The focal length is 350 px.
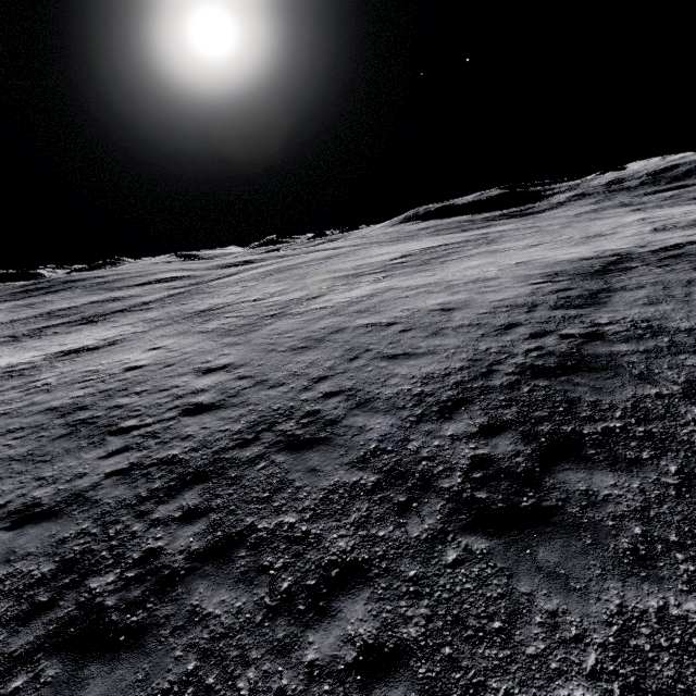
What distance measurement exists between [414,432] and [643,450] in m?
3.67

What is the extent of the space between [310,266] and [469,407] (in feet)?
117

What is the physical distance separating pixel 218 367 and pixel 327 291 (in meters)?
10.8

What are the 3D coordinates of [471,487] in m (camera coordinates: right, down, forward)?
(1.99, 2.26, 5.62)

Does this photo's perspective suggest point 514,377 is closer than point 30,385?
Yes

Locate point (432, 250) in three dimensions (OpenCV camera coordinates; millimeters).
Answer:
(7917, -9142, 32688)

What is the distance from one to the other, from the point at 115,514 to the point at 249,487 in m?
2.77

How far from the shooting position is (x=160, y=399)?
38.1ft

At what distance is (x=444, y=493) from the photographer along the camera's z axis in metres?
5.64

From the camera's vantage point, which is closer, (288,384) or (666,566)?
(666,566)

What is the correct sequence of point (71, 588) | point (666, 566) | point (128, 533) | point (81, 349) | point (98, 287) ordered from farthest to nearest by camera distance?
point (98, 287)
point (81, 349)
point (128, 533)
point (71, 588)
point (666, 566)

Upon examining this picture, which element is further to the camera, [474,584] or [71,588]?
[71,588]

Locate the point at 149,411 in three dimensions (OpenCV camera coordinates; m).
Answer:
(-6.22, 1.99, 10.91)

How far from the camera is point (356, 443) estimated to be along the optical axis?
7.23m

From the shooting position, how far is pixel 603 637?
3.65m

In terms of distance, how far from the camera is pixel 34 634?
4.98 m

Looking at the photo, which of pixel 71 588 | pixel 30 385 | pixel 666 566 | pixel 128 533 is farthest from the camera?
pixel 30 385

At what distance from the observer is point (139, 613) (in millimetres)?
4969

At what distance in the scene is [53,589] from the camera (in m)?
5.59

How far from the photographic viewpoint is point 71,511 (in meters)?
7.28

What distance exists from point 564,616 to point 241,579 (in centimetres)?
417

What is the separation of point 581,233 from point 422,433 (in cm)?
2630

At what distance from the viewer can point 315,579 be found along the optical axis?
4855 mm
